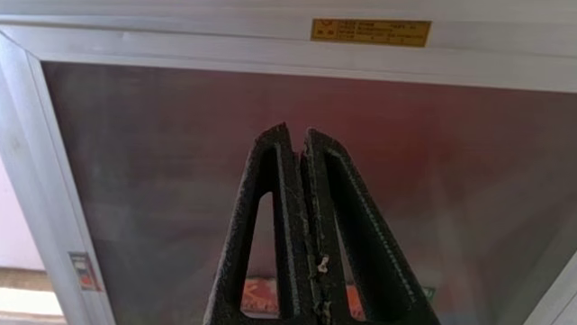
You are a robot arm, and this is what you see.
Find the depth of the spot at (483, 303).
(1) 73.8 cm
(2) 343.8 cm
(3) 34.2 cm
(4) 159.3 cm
(1) 73.8 cm
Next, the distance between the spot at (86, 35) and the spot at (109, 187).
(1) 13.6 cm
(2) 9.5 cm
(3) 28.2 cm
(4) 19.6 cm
(4) 19.6 cm
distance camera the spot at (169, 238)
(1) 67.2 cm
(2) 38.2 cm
(1) 67.2 cm
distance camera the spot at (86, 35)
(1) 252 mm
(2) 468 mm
(2) 468 mm
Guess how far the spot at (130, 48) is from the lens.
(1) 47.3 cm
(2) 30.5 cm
(1) 47.3 cm
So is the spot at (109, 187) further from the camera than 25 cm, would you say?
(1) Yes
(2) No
(1) Yes
